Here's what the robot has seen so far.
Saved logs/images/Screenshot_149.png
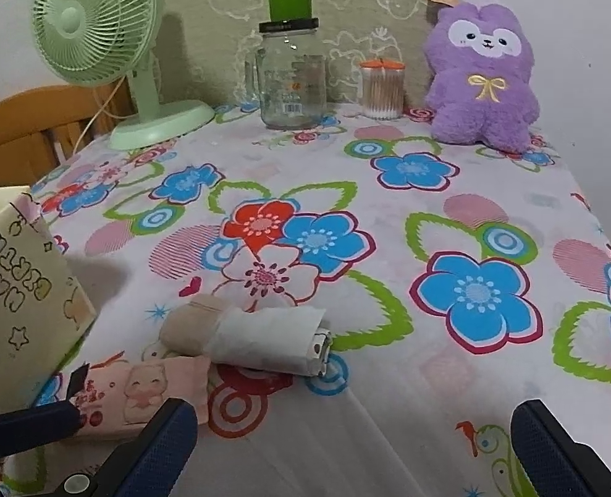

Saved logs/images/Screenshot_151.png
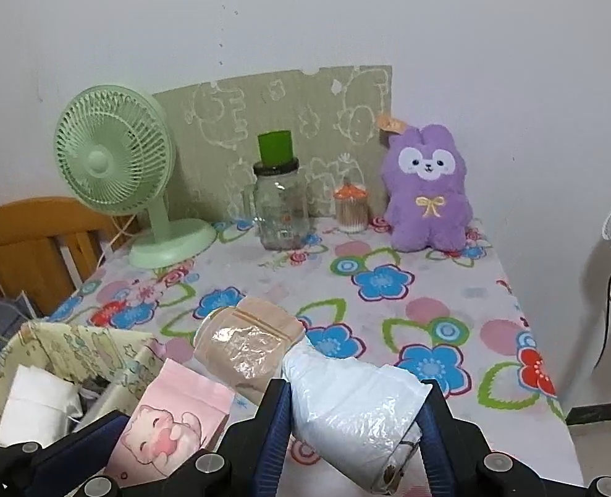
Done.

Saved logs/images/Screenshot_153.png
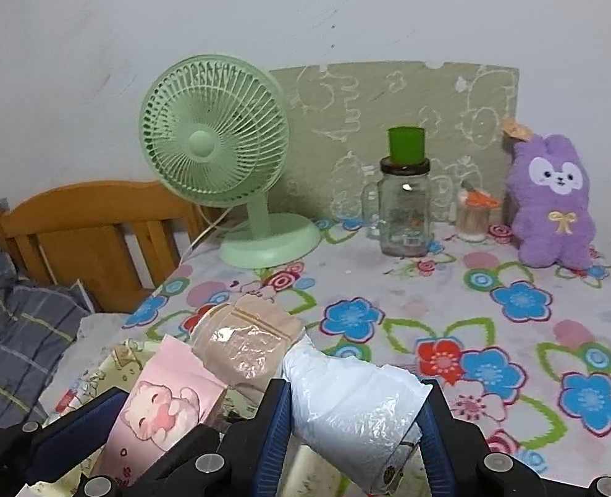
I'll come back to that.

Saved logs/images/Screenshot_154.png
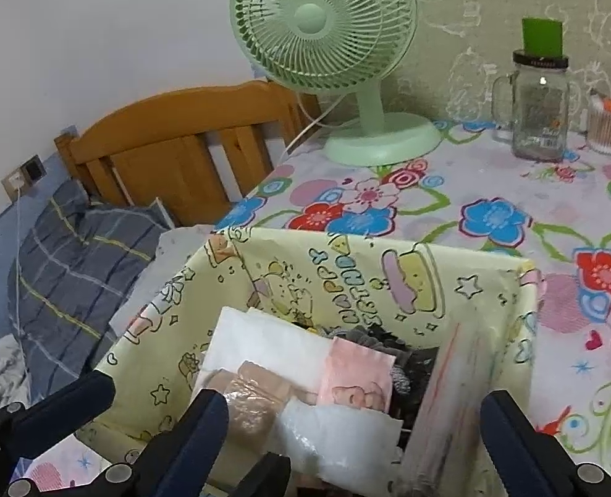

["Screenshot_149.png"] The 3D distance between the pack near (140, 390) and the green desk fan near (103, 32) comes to 0.424 meters.
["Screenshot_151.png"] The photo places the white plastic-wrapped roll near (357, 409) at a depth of 0.102 meters.
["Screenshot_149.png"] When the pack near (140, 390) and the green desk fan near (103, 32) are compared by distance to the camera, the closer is the pack.
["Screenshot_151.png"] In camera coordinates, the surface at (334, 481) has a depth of 0.257 meters.
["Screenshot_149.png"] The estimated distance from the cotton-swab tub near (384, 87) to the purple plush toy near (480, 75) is 0.131 meters.
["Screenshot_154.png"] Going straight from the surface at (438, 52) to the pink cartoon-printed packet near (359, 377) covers 0.544 meters.
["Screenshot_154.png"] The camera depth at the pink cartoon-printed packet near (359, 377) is 0.175 meters.
